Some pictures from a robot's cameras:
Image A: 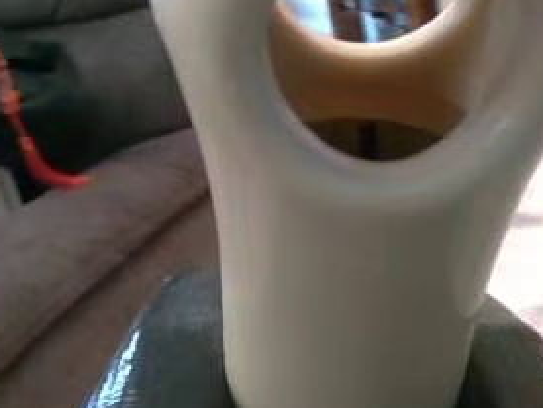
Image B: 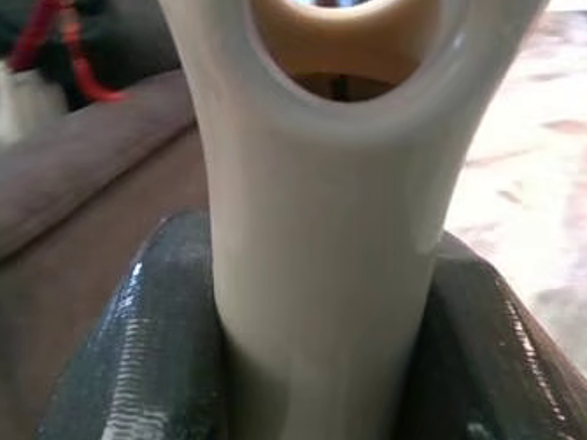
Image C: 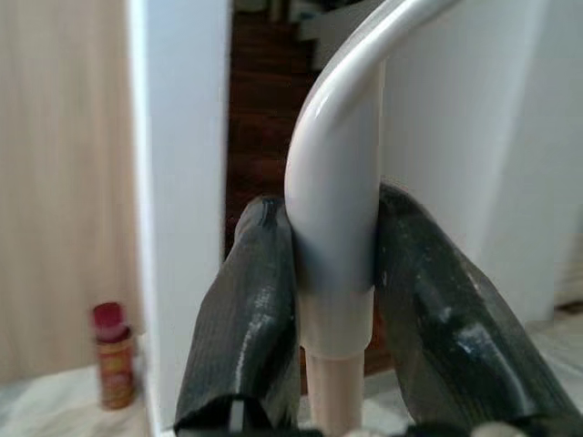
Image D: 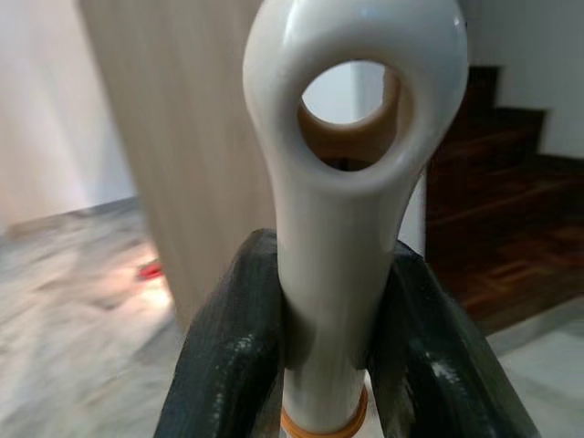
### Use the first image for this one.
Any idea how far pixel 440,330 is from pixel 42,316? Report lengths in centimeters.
Approximately 84.5 cm.

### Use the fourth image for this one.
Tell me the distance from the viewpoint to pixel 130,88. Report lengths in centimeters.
Approximately 90.6 cm.

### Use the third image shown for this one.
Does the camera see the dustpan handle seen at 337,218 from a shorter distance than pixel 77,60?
Yes.

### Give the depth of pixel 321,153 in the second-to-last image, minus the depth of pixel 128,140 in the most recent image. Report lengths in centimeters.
-86.4 cm.

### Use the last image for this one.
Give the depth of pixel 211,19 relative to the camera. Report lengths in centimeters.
Approximately 91.9 cm.

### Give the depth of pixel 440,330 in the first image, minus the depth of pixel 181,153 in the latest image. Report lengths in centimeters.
-91.6 cm.

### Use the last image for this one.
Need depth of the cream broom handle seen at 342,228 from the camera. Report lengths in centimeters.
Approximately 5.7 cm.

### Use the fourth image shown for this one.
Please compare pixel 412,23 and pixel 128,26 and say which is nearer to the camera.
Pixel 412,23.

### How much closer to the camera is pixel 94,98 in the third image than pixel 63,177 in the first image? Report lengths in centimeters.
13.7 cm.

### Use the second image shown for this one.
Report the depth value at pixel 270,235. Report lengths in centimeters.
Approximately 6.0 cm.

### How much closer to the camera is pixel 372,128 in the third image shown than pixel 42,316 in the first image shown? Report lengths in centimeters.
79.0 cm.

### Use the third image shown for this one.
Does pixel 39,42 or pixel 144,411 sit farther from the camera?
Pixel 144,411.

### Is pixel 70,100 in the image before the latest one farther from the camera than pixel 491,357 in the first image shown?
Yes.

